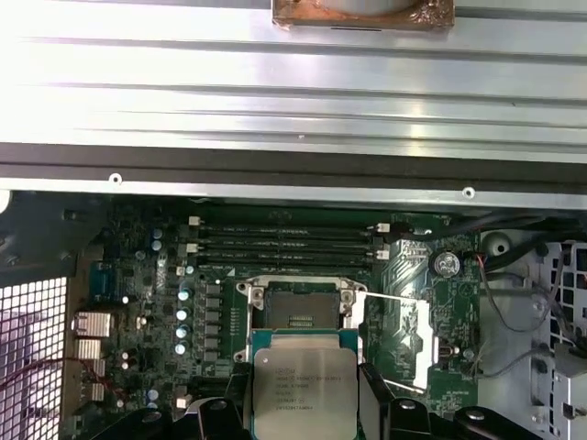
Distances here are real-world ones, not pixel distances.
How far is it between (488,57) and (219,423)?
35.4 centimetres

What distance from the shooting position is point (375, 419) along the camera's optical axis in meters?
0.114

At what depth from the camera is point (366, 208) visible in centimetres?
28.1

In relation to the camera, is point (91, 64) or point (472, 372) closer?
point (472, 372)

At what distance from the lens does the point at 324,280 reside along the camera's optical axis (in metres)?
0.286

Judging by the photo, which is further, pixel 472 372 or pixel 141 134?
pixel 141 134

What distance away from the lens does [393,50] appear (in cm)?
31.5

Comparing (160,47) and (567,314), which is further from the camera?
(160,47)

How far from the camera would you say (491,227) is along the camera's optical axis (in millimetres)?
305

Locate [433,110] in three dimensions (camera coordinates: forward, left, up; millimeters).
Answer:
(316, -122, 100)

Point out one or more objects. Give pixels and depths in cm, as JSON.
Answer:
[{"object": "cpu", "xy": [304, 389], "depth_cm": 14.4}]

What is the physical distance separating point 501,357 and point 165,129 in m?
0.345

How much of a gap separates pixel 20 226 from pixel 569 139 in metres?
0.407

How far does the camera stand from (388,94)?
0.316 metres

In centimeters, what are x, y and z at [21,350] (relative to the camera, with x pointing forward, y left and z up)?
(20.7, 15.8, -7.3)

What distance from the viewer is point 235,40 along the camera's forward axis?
313mm

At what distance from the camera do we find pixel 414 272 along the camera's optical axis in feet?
0.946

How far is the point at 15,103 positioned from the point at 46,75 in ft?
0.117
